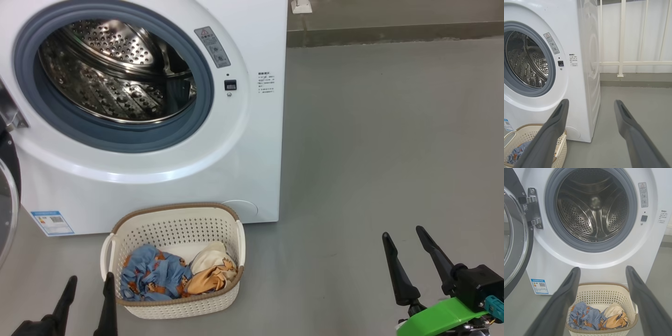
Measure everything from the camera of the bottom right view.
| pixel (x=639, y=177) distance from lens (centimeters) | 34 |
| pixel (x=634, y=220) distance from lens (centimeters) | 42 |
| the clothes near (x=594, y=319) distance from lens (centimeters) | 49 |
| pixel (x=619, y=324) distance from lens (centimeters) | 42 |
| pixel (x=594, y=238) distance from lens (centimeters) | 51 |
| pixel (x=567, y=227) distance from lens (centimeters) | 49 |
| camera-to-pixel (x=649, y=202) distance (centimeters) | 38 |
